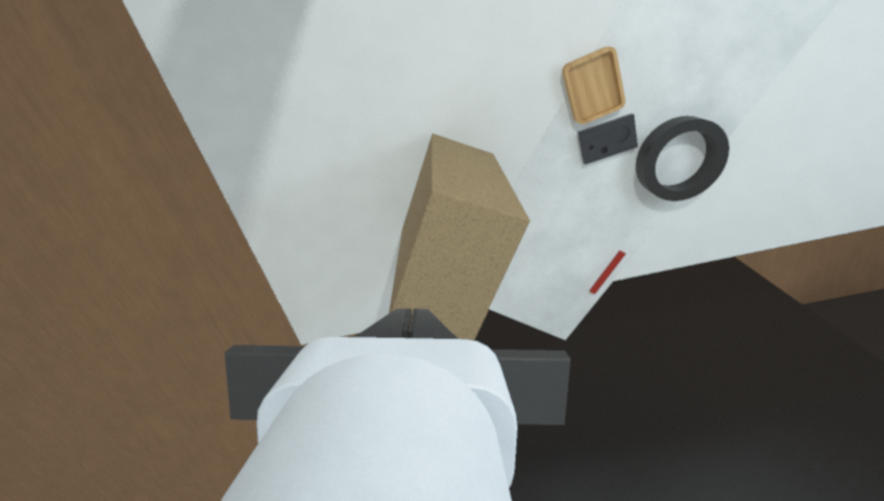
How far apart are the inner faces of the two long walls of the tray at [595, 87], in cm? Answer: 5.1
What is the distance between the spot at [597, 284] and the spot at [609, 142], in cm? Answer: 21.5
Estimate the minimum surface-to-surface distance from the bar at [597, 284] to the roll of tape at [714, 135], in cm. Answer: 9.1
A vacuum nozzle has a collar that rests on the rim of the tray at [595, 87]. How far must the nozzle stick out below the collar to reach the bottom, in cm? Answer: 0.8
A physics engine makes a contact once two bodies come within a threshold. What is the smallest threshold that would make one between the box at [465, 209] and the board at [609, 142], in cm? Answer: 10.8
